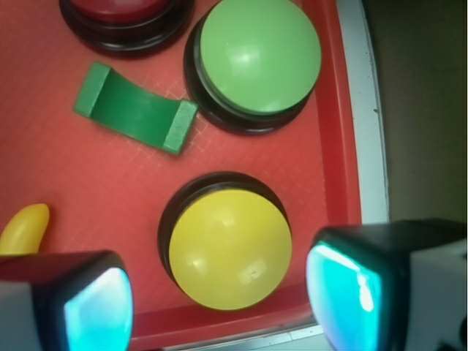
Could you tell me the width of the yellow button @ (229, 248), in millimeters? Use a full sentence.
Edge to edge, the yellow button @ (229, 248) spans 70 millimeters.
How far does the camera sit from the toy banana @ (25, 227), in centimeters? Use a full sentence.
From where the picture was taken, the toy banana @ (25, 227) is about 13.6 centimeters away.
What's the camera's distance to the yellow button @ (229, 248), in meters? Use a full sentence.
Relative to the camera, the yellow button @ (229, 248) sits at a depth of 0.132 meters.
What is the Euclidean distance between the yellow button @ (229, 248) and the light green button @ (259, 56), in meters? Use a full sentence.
The actual distance between the yellow button @ (229, 248) and the light green button @ (259, 56) is close to 0.106 meters.
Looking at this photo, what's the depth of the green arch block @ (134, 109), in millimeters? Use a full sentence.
From the viewpoint of this photo, the green arch block @ (134, 109) is 143 millimeters away.
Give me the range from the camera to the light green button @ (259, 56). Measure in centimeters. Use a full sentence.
The distance between the lens and the light green button @ (259, 56) is 12.8 centimeters.
